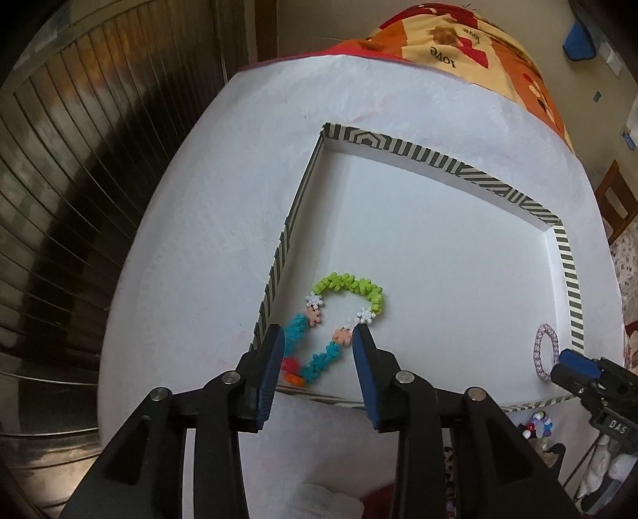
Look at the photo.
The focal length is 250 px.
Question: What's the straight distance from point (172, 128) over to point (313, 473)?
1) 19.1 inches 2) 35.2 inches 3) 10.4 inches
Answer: 1) 19.1 inches

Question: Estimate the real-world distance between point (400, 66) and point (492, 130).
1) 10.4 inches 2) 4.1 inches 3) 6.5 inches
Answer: 3) 6.5 inches

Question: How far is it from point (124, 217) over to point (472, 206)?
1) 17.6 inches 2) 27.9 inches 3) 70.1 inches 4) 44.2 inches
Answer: 1) 17.6 inches

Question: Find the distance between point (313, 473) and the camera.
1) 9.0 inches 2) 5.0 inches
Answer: 2) 5.0 inches

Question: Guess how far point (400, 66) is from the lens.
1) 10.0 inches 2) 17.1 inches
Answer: 1) 10.0 inches

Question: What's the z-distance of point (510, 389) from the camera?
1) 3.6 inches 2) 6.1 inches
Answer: 2) 6.1 inches

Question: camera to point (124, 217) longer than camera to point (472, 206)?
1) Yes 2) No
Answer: 1) Yes

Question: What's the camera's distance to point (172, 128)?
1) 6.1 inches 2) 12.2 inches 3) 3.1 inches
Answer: 2) 12.2 inches

